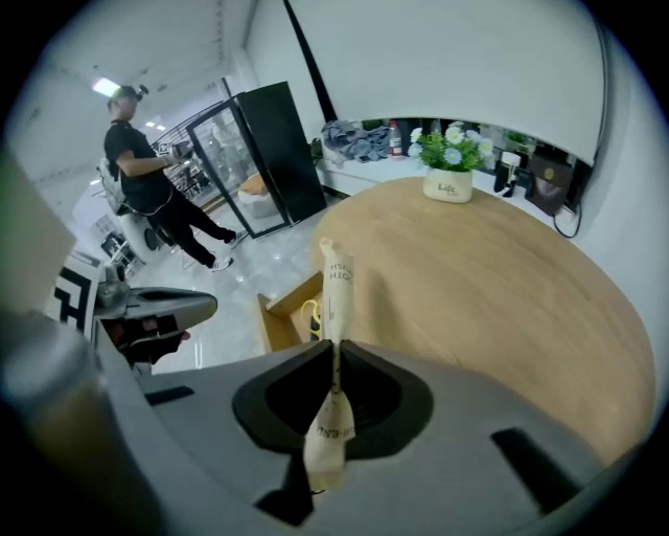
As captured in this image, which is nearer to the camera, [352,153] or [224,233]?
[352,153]

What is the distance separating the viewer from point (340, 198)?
1.44m

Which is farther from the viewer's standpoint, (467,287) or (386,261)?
(386,261)

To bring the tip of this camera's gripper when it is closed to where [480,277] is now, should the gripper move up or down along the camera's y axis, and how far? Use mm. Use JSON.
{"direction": "up", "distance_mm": 32}

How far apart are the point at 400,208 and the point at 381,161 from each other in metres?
0.70

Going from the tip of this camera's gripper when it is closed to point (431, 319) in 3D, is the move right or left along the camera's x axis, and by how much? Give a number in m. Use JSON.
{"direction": "right", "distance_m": 0.130}

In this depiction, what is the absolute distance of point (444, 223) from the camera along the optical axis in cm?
28.3

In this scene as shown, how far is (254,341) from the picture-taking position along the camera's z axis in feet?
2.28

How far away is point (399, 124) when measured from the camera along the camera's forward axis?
0.65 m

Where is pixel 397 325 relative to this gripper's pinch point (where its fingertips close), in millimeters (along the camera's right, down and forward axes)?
(87, 25, 81)

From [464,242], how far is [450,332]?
176 millimetres

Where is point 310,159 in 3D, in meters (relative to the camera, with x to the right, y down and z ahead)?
(-0.192, -0.816, 1.091)

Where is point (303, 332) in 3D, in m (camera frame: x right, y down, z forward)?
(-0.072, 0.153, 0.333)

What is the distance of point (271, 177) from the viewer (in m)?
1.03

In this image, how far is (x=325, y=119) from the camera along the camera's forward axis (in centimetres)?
116.7

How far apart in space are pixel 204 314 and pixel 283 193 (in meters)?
1.19

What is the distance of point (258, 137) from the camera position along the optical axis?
82.1cm

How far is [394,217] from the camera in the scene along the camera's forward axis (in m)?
0.34

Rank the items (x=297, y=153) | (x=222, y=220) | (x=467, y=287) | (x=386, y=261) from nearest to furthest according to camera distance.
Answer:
(x=467, y=287)
(x=386, y=261)
(x=297, y=153)
(x=222, y=220)

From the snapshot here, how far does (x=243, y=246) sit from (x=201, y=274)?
51.9cm

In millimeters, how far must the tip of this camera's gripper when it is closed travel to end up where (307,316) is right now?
267

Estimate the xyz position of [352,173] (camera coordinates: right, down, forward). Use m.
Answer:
(0.123, -0.646, 1.026)

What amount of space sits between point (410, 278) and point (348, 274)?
0.450 feet

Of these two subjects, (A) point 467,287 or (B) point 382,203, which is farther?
(B) point 382,203

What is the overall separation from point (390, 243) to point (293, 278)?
73.7 centimetres

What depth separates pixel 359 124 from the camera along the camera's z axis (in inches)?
37.40

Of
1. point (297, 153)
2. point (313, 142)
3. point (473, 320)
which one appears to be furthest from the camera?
point (313, 142)
